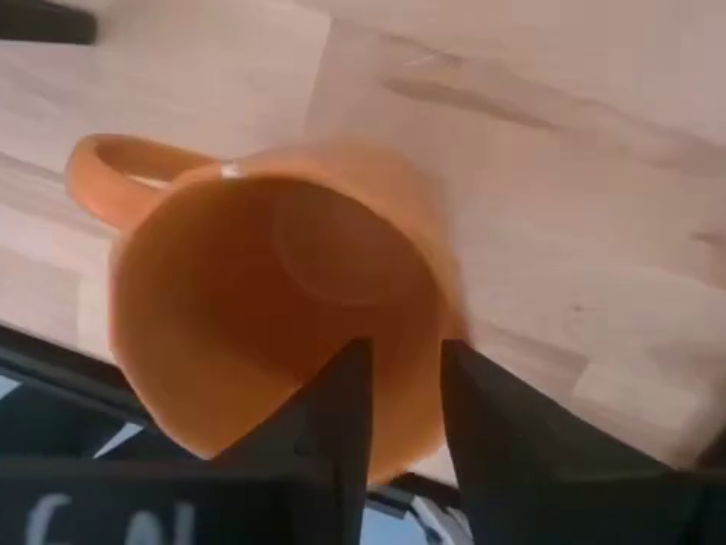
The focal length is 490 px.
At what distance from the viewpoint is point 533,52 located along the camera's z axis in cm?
17.0

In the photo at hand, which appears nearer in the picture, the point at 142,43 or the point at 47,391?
the point at 142,43

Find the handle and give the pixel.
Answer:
(126, 158)

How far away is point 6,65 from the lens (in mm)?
197

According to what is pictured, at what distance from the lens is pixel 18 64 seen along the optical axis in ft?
0.644

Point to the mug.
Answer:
(279, 326)

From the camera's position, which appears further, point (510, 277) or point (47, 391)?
point (47, 391)

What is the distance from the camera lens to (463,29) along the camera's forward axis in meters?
0.170

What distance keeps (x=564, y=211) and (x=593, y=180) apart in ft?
0.049

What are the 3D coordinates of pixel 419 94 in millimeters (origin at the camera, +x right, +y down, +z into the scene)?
(21, -65, 180)

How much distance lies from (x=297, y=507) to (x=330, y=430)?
29 mm

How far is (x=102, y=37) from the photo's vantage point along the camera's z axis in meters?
0.188

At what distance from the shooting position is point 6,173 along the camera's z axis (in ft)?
0.707

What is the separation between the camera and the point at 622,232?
18.9 cm

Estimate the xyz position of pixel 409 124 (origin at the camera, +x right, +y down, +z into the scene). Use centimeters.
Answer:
(1.7, -5.5, 18.5)

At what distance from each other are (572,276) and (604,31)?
90 mm

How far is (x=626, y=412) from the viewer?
0.218 meters

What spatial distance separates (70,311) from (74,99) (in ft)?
0.333

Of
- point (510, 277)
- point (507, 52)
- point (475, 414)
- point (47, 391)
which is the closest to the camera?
point (475, 414)
